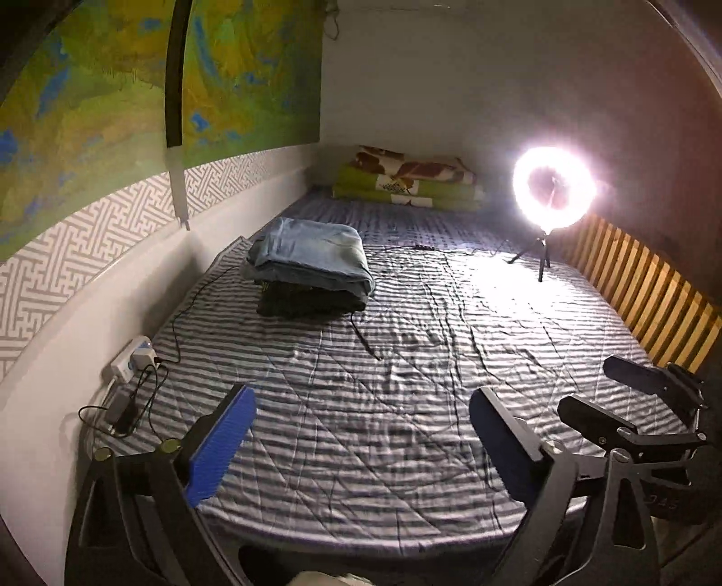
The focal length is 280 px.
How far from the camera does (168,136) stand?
42.8cm

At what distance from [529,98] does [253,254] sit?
6.842 feet

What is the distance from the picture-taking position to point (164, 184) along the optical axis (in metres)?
0.476

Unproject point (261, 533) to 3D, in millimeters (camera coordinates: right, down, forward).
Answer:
(-128, 294, 249)

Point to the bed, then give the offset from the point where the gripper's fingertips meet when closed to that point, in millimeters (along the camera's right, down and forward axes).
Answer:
(406, 450), offset (68, 181, 239)

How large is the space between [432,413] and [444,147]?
1.810 metres

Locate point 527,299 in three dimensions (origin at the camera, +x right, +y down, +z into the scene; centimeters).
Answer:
(48.8, -1.8, 70.9)

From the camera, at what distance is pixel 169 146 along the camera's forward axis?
448mm

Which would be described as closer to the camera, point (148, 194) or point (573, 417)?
point (573, 417)

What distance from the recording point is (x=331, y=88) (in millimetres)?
1453

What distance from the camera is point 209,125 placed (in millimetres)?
574

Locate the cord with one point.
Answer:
[364,341]

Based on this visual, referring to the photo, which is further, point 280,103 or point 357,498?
point 280,103

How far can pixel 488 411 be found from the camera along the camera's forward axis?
96mm

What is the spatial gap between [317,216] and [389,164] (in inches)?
21.23

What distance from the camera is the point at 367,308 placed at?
0.663 metres

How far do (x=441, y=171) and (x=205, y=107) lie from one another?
4.210 feet

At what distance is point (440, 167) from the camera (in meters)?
1.426

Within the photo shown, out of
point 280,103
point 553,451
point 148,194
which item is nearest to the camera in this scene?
point 553,451
